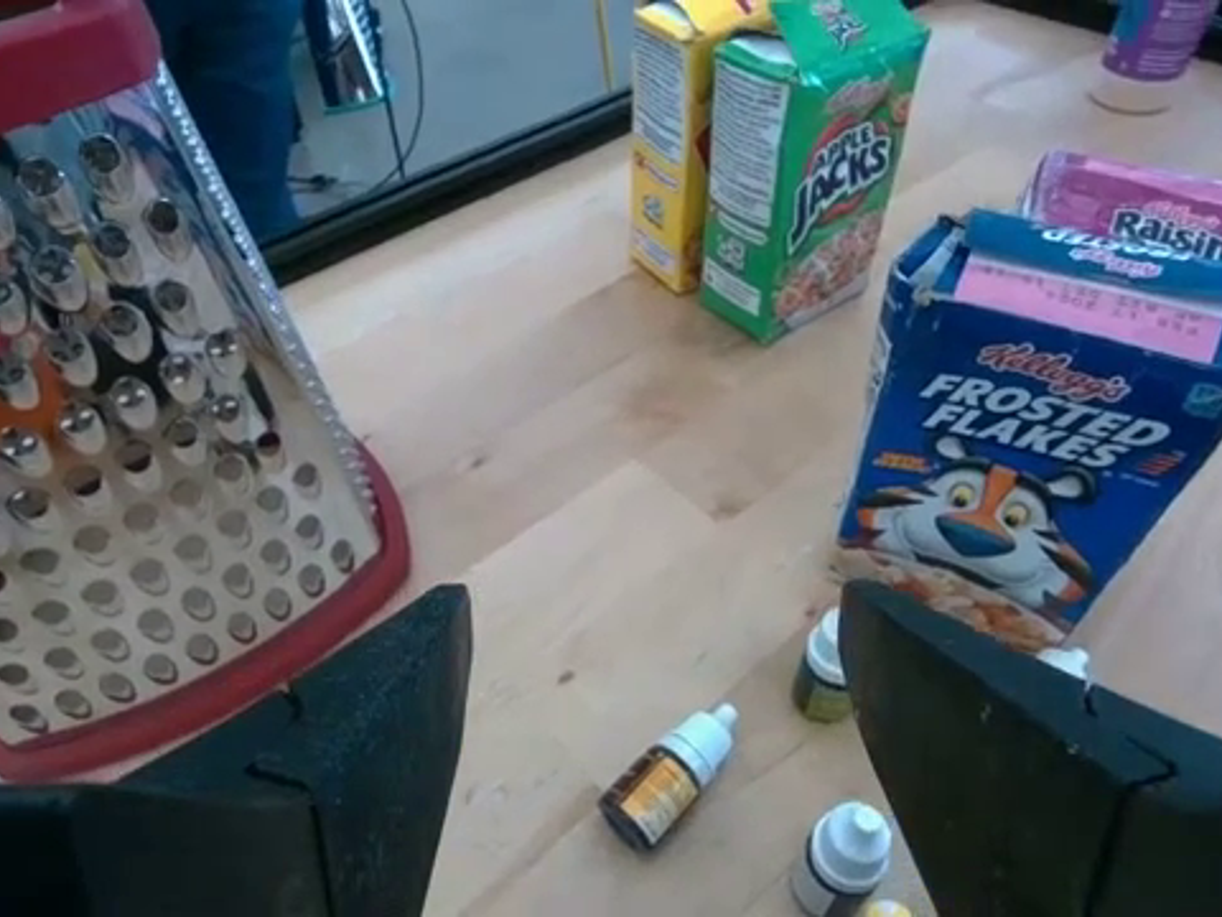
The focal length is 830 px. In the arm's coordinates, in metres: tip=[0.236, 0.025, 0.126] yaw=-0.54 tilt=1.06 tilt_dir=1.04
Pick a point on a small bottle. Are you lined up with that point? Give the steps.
Small bottle: pixel (655, 790)
Where the gripper would land if lowered vertically: (623, 894)
Gap right in the image ≈ 0.009 m
Gap up in the image ≈ 0.022 m
Image right, in the arm's axes = (cos(yaw), sin(yaw)) = (cos(-0.54), sin(-0.54)) = (0.858, -0.514)
Image up, in the arm's axes = (-sin(yaw), cos(yaw)) = (0.514, 0.858)
Move = gap right × image right + gap up × image up = 0.009 × (0.858, -0.514) + 0.022 × (0.514, 0.858) = (0.019, 0.014) m
Goal = tip + move = (0.236, 0.025) + (0.019, 0.014) = (0.255, 0.039) m
Length of the move = √(0.019² + 0.014²) = 0.024 m
Lined up (within 0.02 m)? 0.024 ≥ 0.02, so no
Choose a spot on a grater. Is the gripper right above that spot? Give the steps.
Grater: pixel (67, 467)
Where the gripper would land if lowered vertically: (623, 894)
Gap right in the image ≈ -0.134 m
Gap up in the image ≈ 0.071 m
Image right, in the arm's axes = (cos(yaw), sin(yaw)) = (cos(-0.54), sin(-0.54)) = (0.858, -0.514)
Image up, in the arm's axes = (-sin(yaw), cos(yaw)) = (0.514, 0.858)
Move = gap right × image right + gap up × image up = -0.134 × (0.858, -0.514) + 0.071 × (0.514, 0.858) = (-0.078, 0.130) m
Goal = tip + move = (0.236, 0.025) + (-0.078, 0.130) = (0.158, 0.155) m
Length of the move = √((-0.078)² + 0.130²) = 0.152 m
Lined up (within 0.02 m)? 0.152 ≥ 0.02, so no
